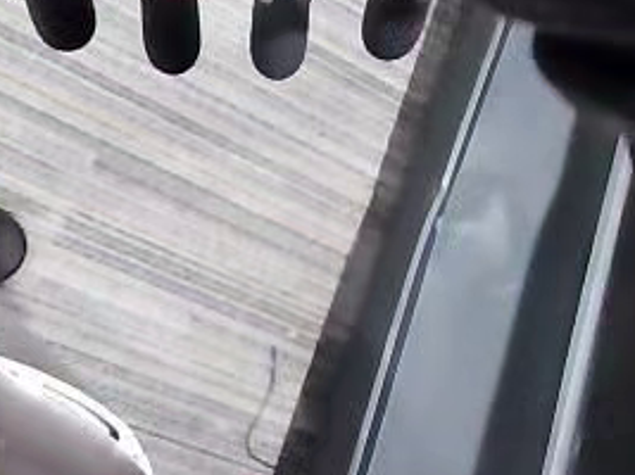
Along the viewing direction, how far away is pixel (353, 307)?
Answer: 70.6 cm
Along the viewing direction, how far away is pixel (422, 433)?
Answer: 57.4 cm
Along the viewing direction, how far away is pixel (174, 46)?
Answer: 17.1 cm
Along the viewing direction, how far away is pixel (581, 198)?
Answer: 66.3 cm
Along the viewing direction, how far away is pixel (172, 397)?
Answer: 62.2 cm
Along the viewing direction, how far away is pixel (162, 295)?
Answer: 62.4 cm
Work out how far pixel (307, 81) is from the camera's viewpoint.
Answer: 70.0 cm
